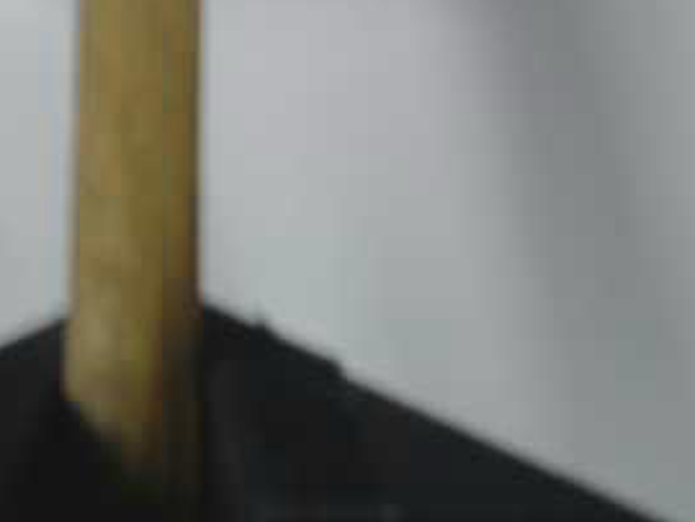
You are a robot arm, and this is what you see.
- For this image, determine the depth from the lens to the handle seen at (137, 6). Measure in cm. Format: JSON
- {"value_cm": 12.7}
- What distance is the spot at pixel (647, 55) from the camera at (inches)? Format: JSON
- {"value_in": 10.7}
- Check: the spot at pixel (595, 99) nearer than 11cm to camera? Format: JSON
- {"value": false}
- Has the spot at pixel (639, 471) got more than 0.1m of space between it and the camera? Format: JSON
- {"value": true}
